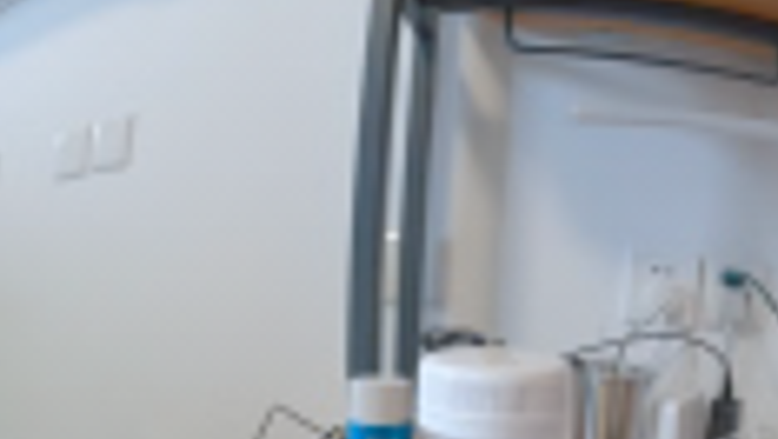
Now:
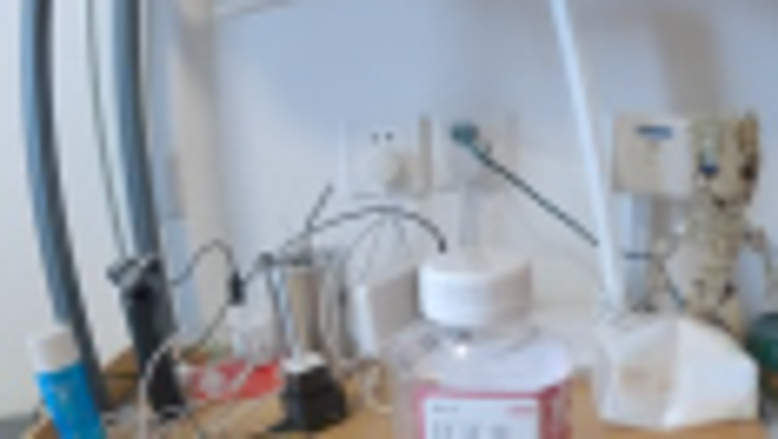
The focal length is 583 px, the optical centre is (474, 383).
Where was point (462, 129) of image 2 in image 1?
[733, 275]
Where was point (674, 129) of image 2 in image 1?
out of view
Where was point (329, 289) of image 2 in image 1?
[648, 400]
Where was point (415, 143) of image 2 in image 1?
[693, 280]
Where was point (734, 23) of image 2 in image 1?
out of view
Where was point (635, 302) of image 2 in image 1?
out of view
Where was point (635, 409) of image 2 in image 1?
out of view
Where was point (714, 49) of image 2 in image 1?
out of view
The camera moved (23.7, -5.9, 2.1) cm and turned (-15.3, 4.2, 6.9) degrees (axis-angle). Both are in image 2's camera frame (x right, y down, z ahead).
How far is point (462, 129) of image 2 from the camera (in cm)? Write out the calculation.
Match in image 1: (733, 275)
Lens distortion: too large to triangulate
Depth ~ 55.1 cm
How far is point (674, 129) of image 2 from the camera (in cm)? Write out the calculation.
Match in image 1: out of view, so can't triangulate
Depth ~ 51.4 cm
